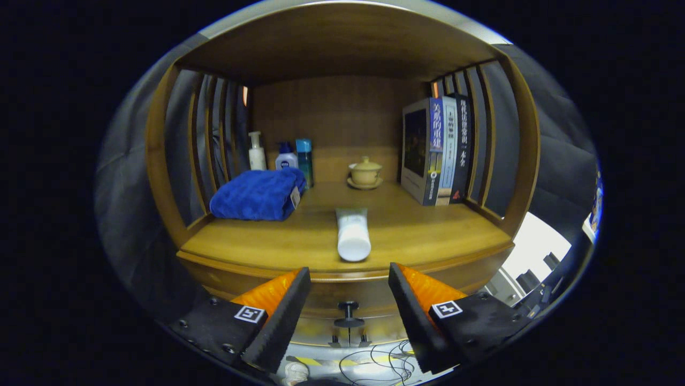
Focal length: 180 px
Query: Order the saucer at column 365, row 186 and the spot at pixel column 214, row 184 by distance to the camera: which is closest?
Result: It looks like the spot at pixel column 214, row 184 is nearer.
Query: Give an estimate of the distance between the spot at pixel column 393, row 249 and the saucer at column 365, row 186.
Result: I'd say 25.9 centimetres.
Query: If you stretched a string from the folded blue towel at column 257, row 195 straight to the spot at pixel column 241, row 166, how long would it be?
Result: Around 20.7 centimetres.
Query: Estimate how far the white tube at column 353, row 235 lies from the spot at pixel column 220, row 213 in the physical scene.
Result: 28.2 centimetres
